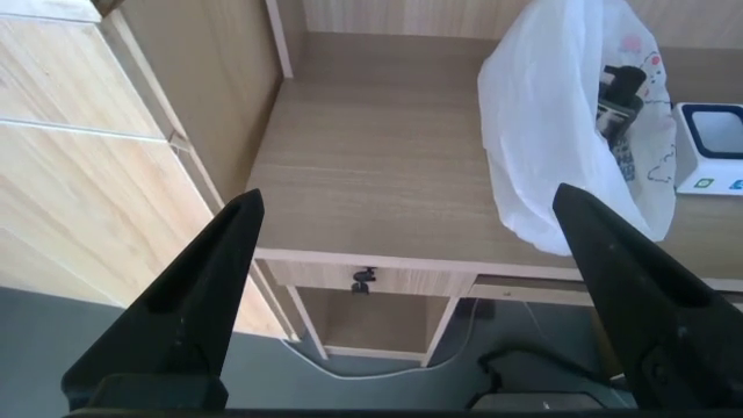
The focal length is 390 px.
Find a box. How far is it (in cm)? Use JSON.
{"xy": [708, 122], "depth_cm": 50.1}
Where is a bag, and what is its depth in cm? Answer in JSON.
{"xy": [571, 36], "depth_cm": 38.1}
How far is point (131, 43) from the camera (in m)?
0.34
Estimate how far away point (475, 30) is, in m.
0.70
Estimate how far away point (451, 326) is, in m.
1.13
